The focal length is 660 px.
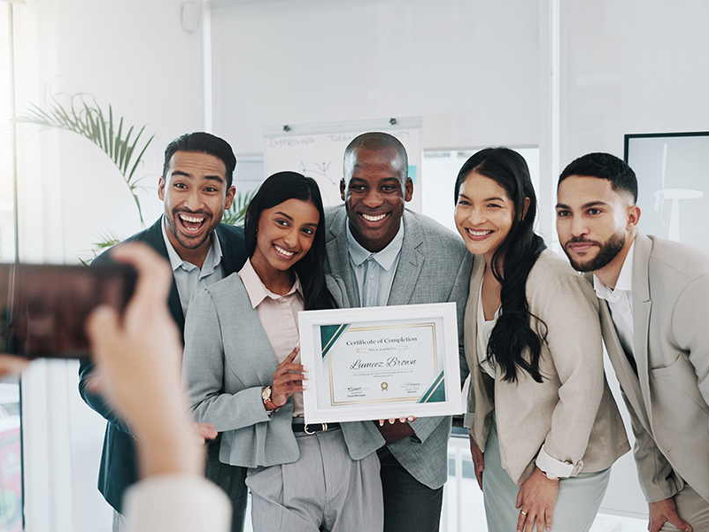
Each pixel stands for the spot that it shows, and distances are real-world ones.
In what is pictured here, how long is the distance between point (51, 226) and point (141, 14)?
1.53m

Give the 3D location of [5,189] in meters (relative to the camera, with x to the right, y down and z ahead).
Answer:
(-0.30, -0.06, 0.54)

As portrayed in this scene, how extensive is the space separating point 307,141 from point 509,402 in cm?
217

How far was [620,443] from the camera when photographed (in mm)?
2168

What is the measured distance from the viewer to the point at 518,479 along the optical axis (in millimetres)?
2095

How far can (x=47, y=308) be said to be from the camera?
1.48 feet

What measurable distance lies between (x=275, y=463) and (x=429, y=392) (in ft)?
1.71

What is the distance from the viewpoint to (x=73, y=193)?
3441 mm

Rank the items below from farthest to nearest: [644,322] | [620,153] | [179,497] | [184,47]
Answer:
[184,47], [620,153], [644,322], [179,497]

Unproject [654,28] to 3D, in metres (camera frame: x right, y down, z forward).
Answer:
(1.57, -1.24, 3.55)

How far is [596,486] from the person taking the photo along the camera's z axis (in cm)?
211

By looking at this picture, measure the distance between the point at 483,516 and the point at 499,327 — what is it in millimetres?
2281

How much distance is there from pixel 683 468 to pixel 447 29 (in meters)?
2.83

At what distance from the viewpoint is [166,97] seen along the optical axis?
4230 millimetres

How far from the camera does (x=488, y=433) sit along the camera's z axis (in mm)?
2298

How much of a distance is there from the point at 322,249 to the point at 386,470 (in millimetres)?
789

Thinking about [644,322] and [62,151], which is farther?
[62,151]

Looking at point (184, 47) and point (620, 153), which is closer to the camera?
point (620, 153)

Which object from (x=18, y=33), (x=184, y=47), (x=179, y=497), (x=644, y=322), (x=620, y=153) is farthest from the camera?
(x=184, y=47)

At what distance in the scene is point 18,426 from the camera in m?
3.32

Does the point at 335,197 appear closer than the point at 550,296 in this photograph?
No

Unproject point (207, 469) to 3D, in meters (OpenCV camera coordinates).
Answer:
(-0.49, 0.68, 2.18)

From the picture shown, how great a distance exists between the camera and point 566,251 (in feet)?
6.75
